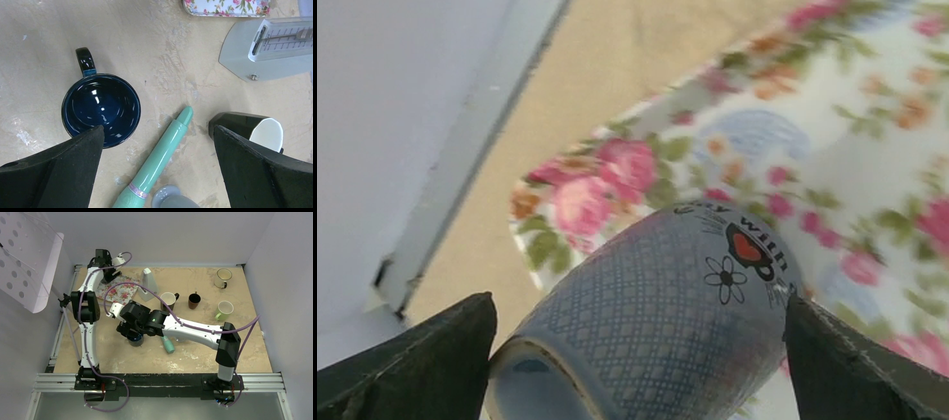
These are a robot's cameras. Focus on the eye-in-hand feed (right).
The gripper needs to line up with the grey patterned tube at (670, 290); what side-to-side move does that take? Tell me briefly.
0.8cm right, approximately.
